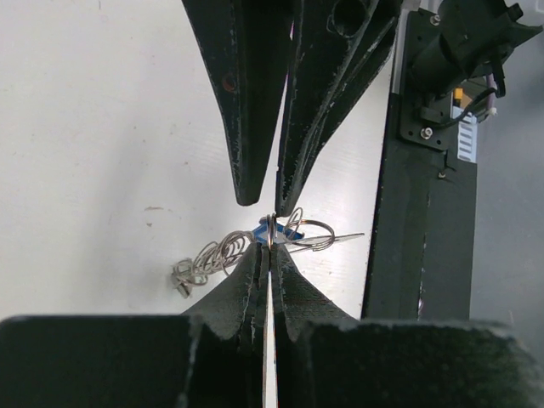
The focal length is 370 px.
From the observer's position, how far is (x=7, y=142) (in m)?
0.345

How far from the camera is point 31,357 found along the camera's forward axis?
0.031 m

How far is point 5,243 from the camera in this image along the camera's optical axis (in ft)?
1.074

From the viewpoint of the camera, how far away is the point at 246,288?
0.311ft

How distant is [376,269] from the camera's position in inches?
15.97

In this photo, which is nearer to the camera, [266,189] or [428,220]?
[266,189]

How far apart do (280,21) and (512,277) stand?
1.562 ft

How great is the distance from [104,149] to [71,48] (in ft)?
0.376

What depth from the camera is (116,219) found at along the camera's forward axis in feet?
1.161

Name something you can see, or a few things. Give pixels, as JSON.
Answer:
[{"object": "blue-headed key", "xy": [263, 231]}]

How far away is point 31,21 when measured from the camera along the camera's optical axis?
374mm

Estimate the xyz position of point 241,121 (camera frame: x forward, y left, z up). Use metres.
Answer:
(0.117, 0.009, 0.026)

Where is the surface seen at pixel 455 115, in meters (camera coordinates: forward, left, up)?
(0.477, -0.238, 0.116)

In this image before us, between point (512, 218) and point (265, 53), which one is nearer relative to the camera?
point (265, 53)

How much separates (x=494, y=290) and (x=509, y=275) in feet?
0.101

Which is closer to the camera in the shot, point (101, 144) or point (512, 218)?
point (101, 144)

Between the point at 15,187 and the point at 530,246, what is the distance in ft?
1.917

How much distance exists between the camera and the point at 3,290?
319mm
